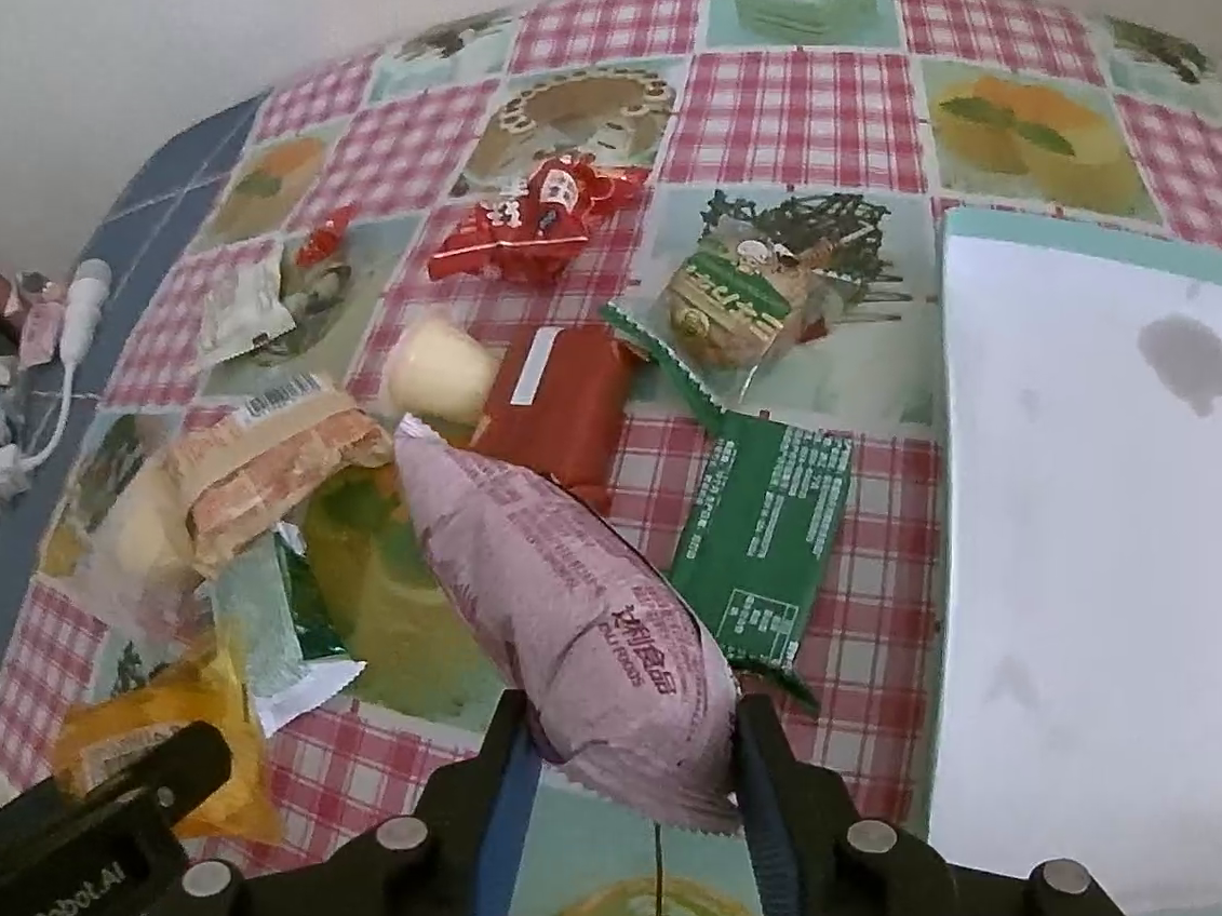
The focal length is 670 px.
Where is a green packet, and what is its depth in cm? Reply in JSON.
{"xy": [775, 487], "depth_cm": 18.2}
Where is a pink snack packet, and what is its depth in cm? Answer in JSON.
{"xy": [630, 687], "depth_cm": 9.5}
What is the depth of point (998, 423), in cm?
19.5
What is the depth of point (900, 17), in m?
0.279
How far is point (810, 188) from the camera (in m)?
0.255
